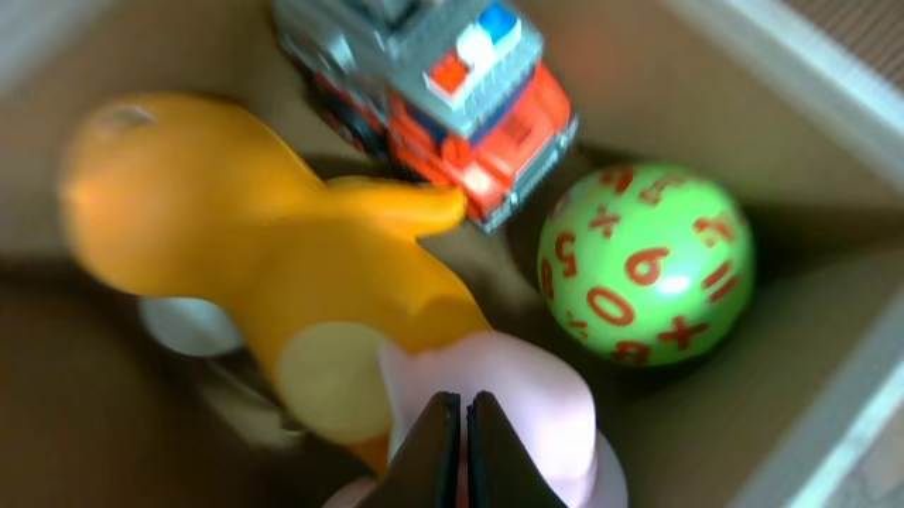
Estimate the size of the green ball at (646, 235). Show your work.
Physical size ≈ 6.1 cm
Opposite edges: (646, 164), (646, 364)
Size in the image = 364 − 164 = 200 px
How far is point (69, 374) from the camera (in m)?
0.138
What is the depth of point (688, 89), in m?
0.122
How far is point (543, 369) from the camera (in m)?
0.107
